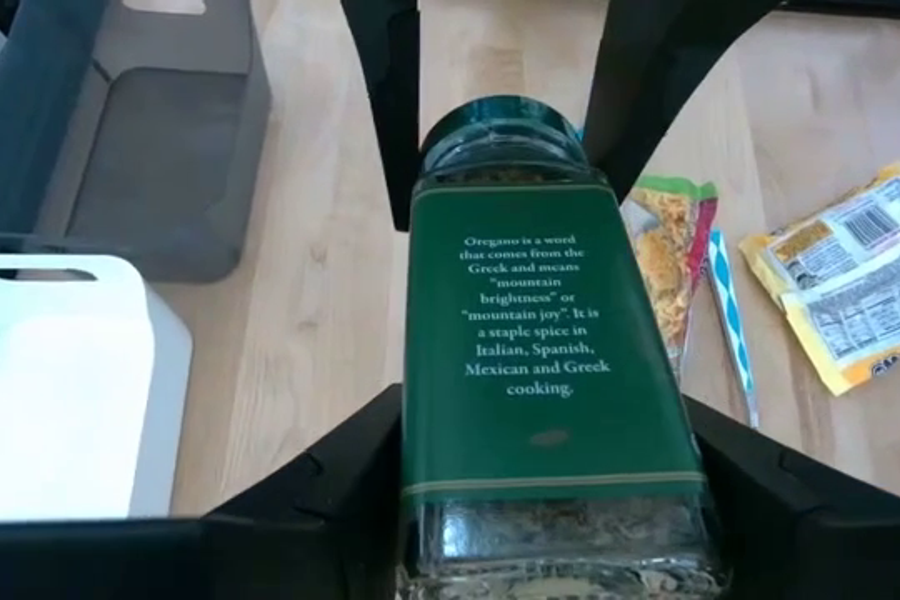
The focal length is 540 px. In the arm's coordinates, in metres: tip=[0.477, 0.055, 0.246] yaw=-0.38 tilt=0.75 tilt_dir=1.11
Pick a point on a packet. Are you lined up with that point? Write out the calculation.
Packet: at (869, 275)
Where the gripper would land, going straight down: (521, 399)
Error right in the picture: about 0.270 m
Error up in the picture: about 0.133 m
Picture right, in the arm's axes = (cos(yaw), sin(yaw)) = (cos(-0.38), sin(-0.38)) = (0.929, -0.371)
Picture up, in the arm's axes = (-sin(yaw), cos(yaw)) = (0.371, 0.929)
Move = error right * picture right + error up * picture up = 0.270 * (0.929, -0.371) + 0.133 * (0.371, 0.929) = (0.300, 0.023) m
Goal = tip + move = (0.477, 0.055) + (0.300, 0.023) = (0.777, 0.078) m
Length of the move = sqrt(0.300^2 + 0.023^2) = 0.301 m
Lined up (within 0.02 m)? 0.301 >= 0.02, so no
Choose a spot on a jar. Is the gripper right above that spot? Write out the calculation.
Jar: at (557, 499)
Where the gripper would land, going straight down: (521, 399)
Error right in the picture: about -0.001 m
Error up in the picture: about -0.021 m
Picture right, in the arm's axes = (cos(yaw), sin(yaw)) = (cos(-0.38), sin(-0.38)) = (0.929, -0.371)
Picture up, in the arm's axes = (-sin(yaw), cos(yaw)) = (0.371, 0.929)
Move = error right * picture right + error up * picture up = -0.001 * (0.929, -0.371) + (-0.021) * (0.371, 0.929) = (-0.009, -0.019) m
Goal = tip + move = (0.477, 0.055) + (-0.009, -0.019) = (0.468, 0.036) m
Length of the move = sqrt((-0.009)^2 + (-0.019)^2) = 0.021 m
Lined up (within 0.02 m)? 0.021 >= 0.02, so no
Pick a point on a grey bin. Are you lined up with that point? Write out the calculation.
Grey bin: at (105, 167)
Where the gripper would land, going straight down: (521, 399)
Error right in the picture: about -0.261 m
Error up in the picture: about 0.217 m
Picture right, in the arm's axes = (cos(yaw), sin(yaw)) = (cos(-0.38), sin(-0.38)) = (0.929, -0.371)
Picture up, in the arm's axes = (-sin(yaw), cos(yaw)) = (0.371, 0.929)
Move = error right * picture right + error up * picture up = -0.261 * (0.929, -0.371) + 0.217 * (0.371, 0.929) = (-0.162, 0.298) m
Goal = tip + move = (0.477, 0.055) + (-0.162, 0.298) = (0.315, 0.353) m
Length of the move = sqrt((-0.162)^2 + 0.298^2) = 0.339 m
Lined up (within 0.02 m)? 0.339 >= 0.02, so no
